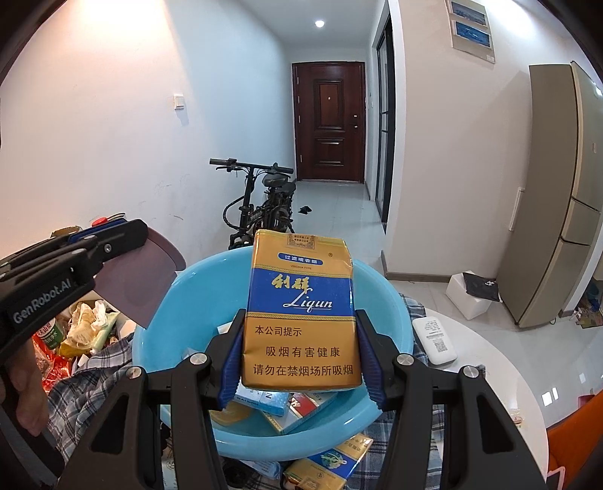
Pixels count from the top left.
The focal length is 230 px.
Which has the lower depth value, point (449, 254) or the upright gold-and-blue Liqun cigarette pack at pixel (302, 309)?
The upright gold-and-blue Liqun cigarette pack at pixel (302, 309) is closest.
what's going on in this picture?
A black gripper is holding a gold-and-blue cigarette pack above a light blue basin on a cluttered table, with a bike and a brown door down the hallway behind.
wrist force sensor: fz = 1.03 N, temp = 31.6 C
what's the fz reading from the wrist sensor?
The wrist sensor reads an fz of 1.03 N.
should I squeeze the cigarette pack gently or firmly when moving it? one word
Gently
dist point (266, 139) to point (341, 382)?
Approximately 8.7 feet.
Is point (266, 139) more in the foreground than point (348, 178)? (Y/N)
Y
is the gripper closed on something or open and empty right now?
Closed on something
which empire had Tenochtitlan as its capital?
The Aztec Empire
